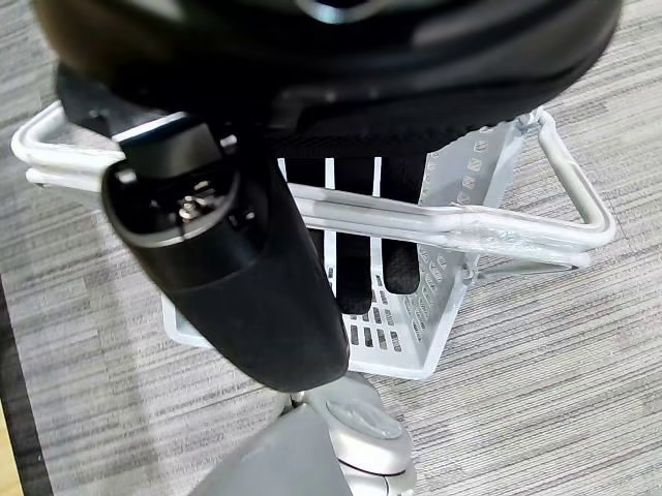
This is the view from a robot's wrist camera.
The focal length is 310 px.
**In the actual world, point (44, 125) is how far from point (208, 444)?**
Around 580 mm, point to point.

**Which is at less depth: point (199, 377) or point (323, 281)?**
Pretty sure it's point (323, 281).

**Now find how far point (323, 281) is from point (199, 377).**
Somewhere around 595 mm.

